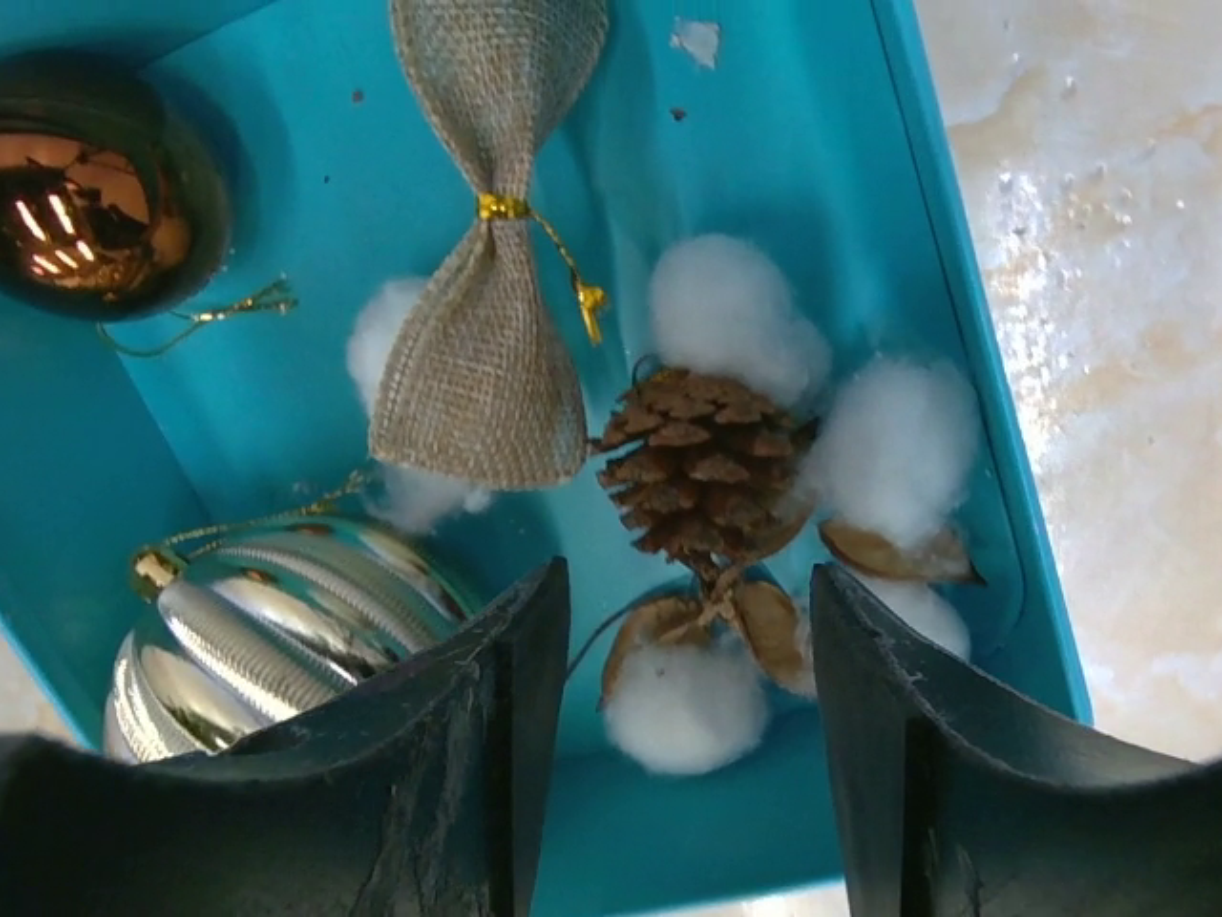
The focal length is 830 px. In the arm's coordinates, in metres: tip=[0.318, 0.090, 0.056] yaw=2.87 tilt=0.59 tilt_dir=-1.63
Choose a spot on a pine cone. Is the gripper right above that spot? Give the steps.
Pine cone: pixel (701, 482)
Going straight down, the gripper lands at: (695, 559)
Gap right in the picture ≈ 0.001 m
Gap up in the picture ≈ 0.016 m
Picture right, in the arm's axes = (cos(yaw), sin(yaw)) = (cos(2.87), sin(2.87)) = (-0.963, 0.268)
Picture up, in the arm's axes = (-sin(yaw), cos(yaw)) = (-0.268, -0.963)
Move = gap right × picture right + gap up × picture up = 0.001 × (-0.963, 0.268) + 0.016 × (-0.268, -0.963) = (-0.005, -0.015) m
New position = tip + move = (0.318, 0.090) + (-0.005, -0.015) = (0.313, 0.075) m
Distance to move = √((-0.005)² + (-0.015)²) = 0.016 m
Lined up (within 0.02 m)? 0.016 < 0.02, so yes
